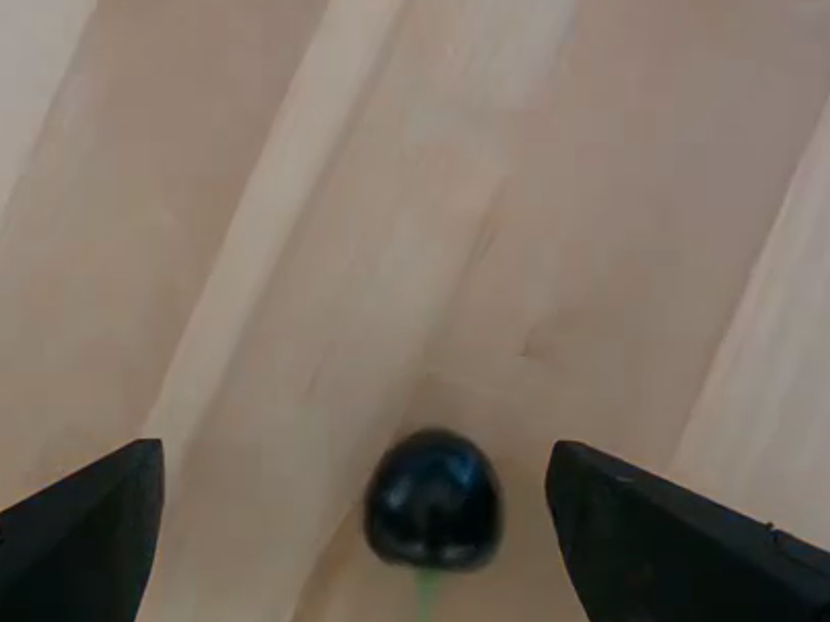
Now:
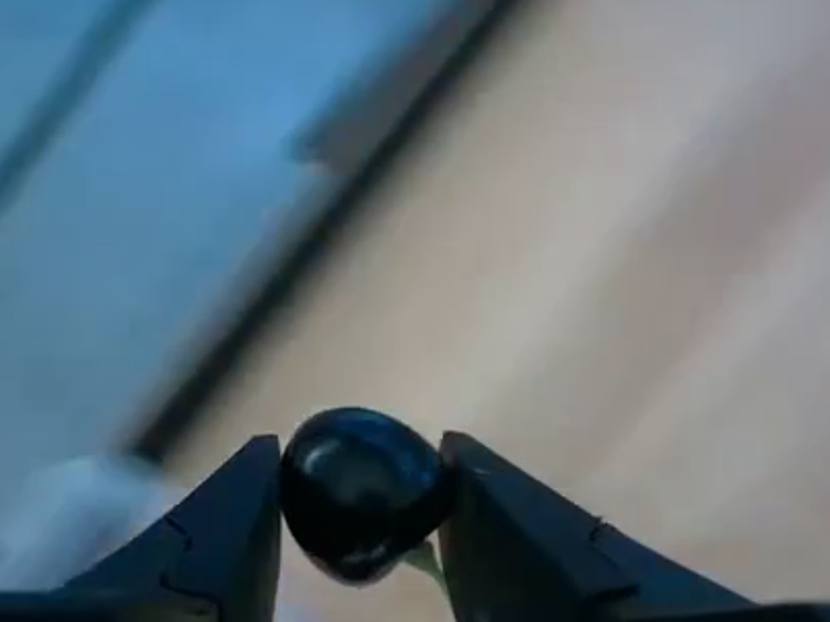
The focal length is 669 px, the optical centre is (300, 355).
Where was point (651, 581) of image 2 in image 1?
on the gripper
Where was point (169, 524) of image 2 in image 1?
on the gripper
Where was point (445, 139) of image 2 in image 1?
out of view
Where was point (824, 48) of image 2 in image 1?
out of view
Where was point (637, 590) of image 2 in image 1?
on the gripper
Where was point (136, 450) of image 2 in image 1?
out of view
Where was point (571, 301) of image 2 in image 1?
[101, 77]
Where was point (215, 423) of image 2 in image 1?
out of view
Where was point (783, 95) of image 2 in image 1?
out of view
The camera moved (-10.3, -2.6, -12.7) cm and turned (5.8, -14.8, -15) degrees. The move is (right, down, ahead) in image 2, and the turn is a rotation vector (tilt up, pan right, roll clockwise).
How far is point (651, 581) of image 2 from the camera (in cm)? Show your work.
Same point in image 1: it moves with the camera, so can't triangulate
Estimated depth ≈ 6.2 cm
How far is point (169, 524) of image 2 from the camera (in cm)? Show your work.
Same point in image 1: it moves with the camera, so can't triangulate
Estimated depth ≈ 7.4 cm
